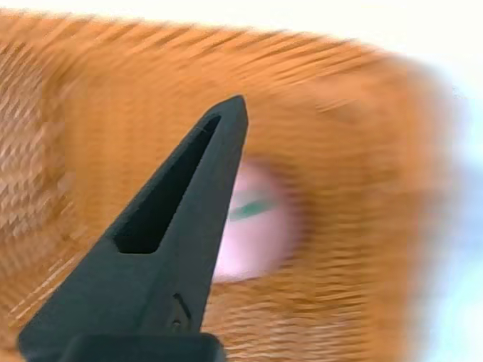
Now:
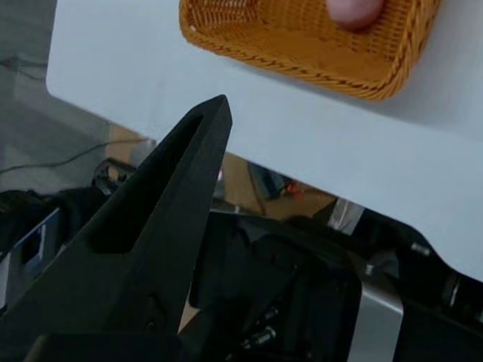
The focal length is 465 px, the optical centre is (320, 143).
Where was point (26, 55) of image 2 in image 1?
out of view
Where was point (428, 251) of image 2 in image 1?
out of view
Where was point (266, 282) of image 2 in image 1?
out of view
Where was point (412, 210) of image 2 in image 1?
out of view
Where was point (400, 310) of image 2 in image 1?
out of view
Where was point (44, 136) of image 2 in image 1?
out of view
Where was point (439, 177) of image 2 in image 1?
out of view
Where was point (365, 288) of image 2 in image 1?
out of view
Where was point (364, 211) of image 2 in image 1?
out of view
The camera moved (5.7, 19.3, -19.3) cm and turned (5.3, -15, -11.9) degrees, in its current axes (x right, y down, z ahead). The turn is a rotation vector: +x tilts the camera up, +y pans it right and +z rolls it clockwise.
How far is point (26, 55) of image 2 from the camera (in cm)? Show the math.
Match in image 1: out of view, so can't triangulate
Depth ≈ 170.6 cm
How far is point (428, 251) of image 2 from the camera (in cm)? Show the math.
Match in image 1: out of view, so can't triangulate
Depth ≈ 45.7 cm
